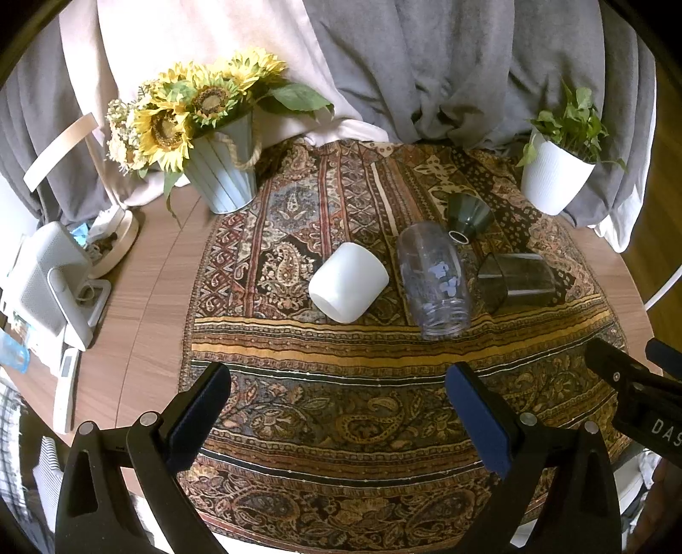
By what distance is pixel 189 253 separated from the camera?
11.95 inches

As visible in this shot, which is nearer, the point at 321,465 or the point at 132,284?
the point at 321,465

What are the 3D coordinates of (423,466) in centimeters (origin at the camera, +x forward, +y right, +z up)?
(16.5, 6.7, -14.6)

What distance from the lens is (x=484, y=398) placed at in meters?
0.075

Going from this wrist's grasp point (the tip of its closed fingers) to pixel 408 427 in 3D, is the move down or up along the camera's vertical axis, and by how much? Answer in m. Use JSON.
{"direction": "down", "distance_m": 0.082}

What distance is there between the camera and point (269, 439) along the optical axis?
0.186m

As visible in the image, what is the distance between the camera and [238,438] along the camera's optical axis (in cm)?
18.4

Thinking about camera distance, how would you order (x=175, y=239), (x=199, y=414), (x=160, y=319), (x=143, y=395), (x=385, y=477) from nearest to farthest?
(x=199, y=414)
(x=385, y=477)
(x=143, y=395)
(x=160, y=319)
(x=175, y=239)

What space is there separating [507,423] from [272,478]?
191mm

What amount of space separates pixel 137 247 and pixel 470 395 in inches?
17.69

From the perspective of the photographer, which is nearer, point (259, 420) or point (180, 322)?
point (259, 420)

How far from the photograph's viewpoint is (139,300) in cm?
26.8

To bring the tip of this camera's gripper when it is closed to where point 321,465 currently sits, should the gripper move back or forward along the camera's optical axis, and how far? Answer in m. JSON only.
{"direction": "forward", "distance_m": 0.043}

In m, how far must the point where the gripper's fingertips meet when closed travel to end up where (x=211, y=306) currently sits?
0.185

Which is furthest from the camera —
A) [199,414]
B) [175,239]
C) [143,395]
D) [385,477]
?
[175,239]

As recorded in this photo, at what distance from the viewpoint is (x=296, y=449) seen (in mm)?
181

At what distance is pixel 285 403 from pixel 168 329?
0.526ft

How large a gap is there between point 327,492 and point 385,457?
0.056 m

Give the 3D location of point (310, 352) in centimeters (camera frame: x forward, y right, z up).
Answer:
(22.4, -2.6, -5.9)

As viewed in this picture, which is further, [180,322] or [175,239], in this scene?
[175,239]

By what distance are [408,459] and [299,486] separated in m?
0.090

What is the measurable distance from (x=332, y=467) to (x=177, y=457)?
0.157 m

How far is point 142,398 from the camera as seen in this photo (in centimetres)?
20.0

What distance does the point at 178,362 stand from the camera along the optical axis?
0.732 feet

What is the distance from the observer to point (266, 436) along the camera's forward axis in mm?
187

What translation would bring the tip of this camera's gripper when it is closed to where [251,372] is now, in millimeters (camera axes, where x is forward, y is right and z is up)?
(86, -79, -44)

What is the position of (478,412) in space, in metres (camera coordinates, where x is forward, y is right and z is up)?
(0.075, 0.048, -0.045)
